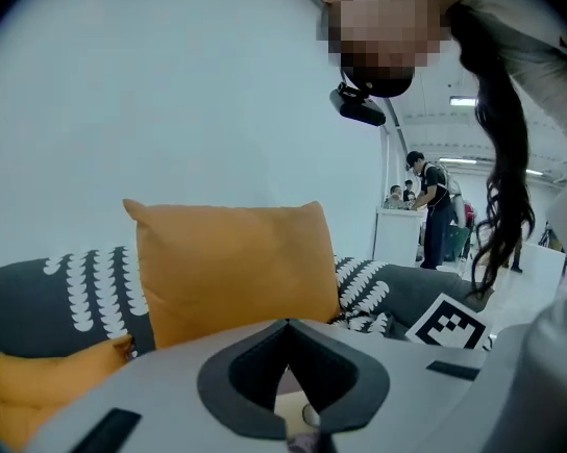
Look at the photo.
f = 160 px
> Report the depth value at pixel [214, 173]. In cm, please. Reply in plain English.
The depth at pixel [214, 173] is 46.0 cm.
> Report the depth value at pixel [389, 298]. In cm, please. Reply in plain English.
The depth at pixel [389, 298] is 36.7 cm.
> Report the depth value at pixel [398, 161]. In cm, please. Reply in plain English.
The depth at pixel [398, 161] is 329.2 cm.
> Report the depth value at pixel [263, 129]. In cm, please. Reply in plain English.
The depth at pixel [263, 129] is 57.0 cm.
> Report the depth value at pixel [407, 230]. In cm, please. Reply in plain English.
The depth at pixel [407, 230] is 141.7 cm.
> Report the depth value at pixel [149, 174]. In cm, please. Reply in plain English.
The depth at pixel [149, 174] is 33.4 cm.
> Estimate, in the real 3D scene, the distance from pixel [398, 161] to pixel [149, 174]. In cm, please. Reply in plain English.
Between pixel [398, 161] and pixel [149, 174], the distance is 461.0 cm.
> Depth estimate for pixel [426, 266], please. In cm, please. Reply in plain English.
From the viewpoint of this photo, pixel [426, 266] is 155.1 cm away.
